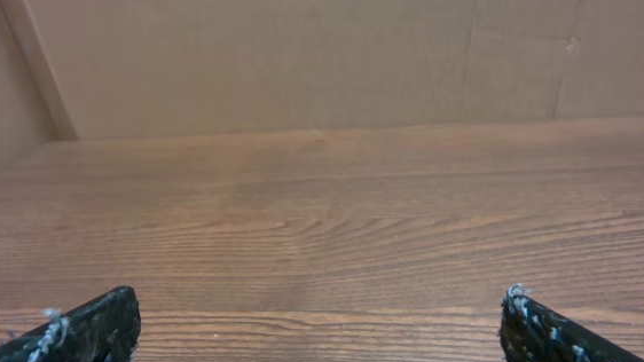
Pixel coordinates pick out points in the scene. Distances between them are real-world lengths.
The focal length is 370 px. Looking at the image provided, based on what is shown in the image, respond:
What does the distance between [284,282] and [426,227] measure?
15.4 cm

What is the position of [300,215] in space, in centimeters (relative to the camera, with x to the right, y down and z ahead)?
(-2.3, 3.9, 41.3)

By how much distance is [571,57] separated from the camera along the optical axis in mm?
542

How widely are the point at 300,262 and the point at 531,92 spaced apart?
0.462 meters

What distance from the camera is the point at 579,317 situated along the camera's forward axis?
27.4 centimetres

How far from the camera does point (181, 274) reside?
0.350 m

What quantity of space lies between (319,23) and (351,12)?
1.93 inches

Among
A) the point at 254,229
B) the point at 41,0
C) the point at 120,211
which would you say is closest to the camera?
the point at 254,229

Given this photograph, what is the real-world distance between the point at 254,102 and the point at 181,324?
392mm

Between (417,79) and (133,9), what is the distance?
441mm

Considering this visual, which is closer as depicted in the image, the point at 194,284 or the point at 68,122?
the point at 194,284

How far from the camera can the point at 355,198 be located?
0.434m

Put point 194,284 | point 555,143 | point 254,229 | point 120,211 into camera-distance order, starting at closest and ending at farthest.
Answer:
point 194,284
point 254,229
point 120,211
point 555,143

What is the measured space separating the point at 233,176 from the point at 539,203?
0.370 m

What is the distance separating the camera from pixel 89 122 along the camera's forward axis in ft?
2.110

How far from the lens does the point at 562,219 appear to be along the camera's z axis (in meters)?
0.371

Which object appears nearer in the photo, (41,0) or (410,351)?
(410,351)

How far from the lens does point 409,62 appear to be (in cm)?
56.0

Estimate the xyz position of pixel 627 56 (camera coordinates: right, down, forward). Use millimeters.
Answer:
(449, -183, 537)

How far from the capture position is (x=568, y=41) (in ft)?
1.746

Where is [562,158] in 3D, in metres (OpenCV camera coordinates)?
(0.309, -0.029, 0.473)

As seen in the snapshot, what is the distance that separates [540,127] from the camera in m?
0.560

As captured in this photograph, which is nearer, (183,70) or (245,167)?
(245,167)
